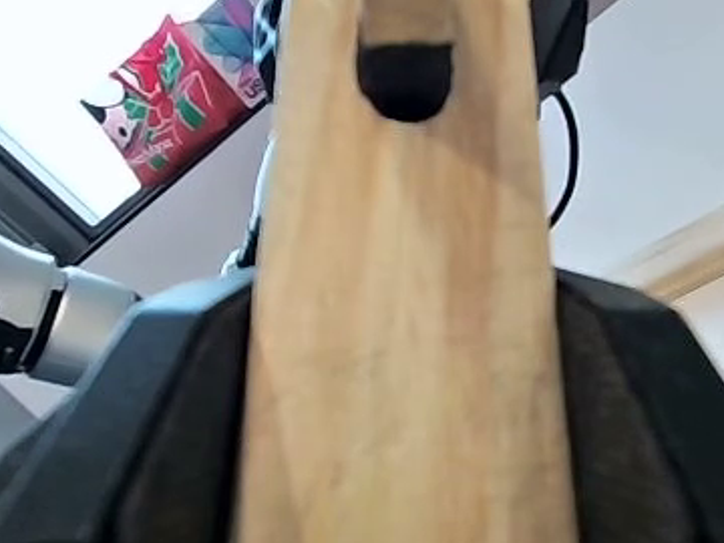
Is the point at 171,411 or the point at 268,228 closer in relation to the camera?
the point at 171,411

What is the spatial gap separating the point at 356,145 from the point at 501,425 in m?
0.042

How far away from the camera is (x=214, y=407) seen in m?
0.072

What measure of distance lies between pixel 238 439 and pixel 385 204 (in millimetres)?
36

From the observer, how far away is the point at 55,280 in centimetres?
35.0

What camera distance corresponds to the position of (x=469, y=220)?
83mm

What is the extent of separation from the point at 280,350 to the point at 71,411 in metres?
0.024

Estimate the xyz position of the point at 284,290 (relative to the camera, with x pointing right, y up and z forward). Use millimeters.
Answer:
(-10, -2, 81)

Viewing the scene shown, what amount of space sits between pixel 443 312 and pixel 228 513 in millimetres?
36

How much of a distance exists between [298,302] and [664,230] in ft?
1.284

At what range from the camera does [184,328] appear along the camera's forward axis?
7.3 cm

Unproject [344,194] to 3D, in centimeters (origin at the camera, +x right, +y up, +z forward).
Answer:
(-0.2, 1.1, 8.3)

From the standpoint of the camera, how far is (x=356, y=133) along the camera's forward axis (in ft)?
0.282

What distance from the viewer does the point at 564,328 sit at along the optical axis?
0.079 metres

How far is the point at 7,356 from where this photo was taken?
33.9cm

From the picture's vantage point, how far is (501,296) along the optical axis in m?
0.080

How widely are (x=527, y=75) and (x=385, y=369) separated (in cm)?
5.0

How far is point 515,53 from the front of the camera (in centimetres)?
9.3

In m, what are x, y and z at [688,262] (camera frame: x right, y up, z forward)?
(0.186, 0.005, 0.341)
